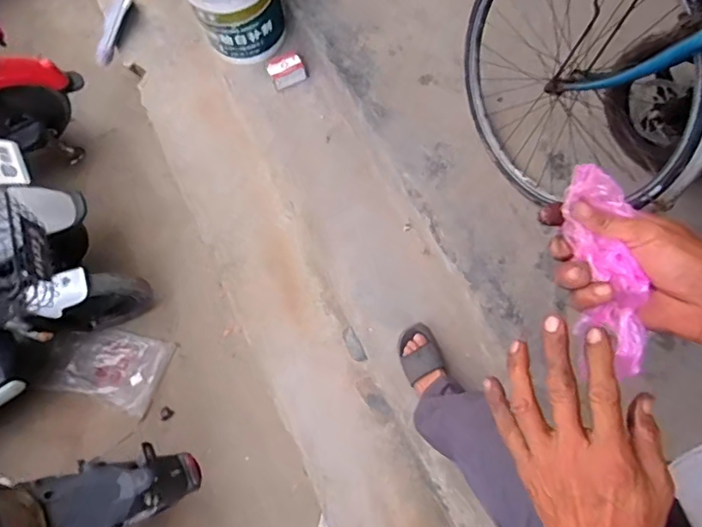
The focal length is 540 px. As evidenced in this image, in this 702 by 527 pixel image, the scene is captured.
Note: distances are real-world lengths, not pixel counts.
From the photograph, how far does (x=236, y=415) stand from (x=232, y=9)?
4.104 feet

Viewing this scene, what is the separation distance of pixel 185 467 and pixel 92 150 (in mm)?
1330

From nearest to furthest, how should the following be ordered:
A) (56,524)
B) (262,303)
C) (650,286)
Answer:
(650,286) < (56,524) < (262,303)

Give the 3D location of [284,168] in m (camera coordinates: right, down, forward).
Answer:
(-0.209, -0.303, 1.722)

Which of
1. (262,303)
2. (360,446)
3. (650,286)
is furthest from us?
(262,303)

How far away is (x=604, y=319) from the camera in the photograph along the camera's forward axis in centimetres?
42.7

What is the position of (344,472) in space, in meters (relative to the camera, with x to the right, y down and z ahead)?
(-0.016, 0.574, 1.502)

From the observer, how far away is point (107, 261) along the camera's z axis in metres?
2.037

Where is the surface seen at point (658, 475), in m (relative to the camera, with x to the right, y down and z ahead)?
(0.215, 0.148, 0.377)

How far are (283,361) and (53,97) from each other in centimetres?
126.8

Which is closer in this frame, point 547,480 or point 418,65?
point 547,480

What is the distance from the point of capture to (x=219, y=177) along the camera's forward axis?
5.915 feet

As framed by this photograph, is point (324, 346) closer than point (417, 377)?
No

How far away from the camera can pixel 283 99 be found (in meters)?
1.724

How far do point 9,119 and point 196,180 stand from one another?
66.1 cm

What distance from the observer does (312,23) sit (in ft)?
5.481

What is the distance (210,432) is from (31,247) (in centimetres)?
79.3

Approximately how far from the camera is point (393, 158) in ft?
4.999

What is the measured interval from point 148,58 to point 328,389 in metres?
1.402

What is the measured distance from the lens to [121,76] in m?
2.178

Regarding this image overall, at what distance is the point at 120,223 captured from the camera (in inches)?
83.88

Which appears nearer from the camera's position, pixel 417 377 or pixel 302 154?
pixel 417 377

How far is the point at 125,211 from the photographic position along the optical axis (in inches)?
84.85
